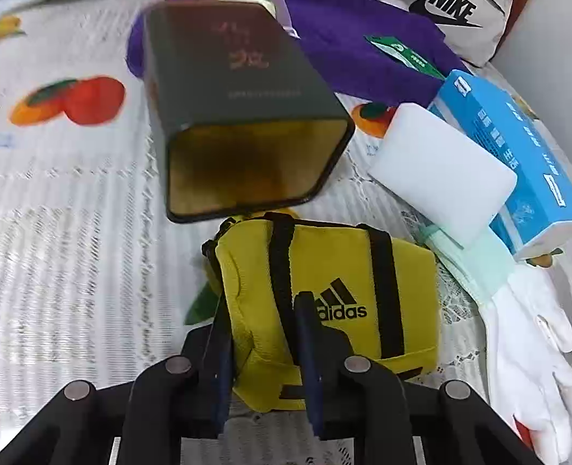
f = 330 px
Point column 145, row 67 or the fruit-print cover at column 0, row 231, which one's closer?
(1) point column 145, row 67
(2) the fruit-print cover at column 0, row 231
2
Point column 175, row 147 or point column 427, row 20, which one's closer?
(1) point column 175, row 147
(2) point column 427, row 20
1
Point column 190, row 238 or the dark tin at column 239, row 111, which one's closer?
(1) the dark tin at column 239, row 111
(2) point column 190, row 238
1
Point column 129, row 186 or point column 191, row 68, which one's closer?
(1) point column 191, row 68
(2) point column 129, row 186
1
Tell me the distance from the camera to point column 247, row 137.
(1) 3 centimetres
(2) 24 centimetres
(3) 12 centimetres
(4) 6 centimetres
3
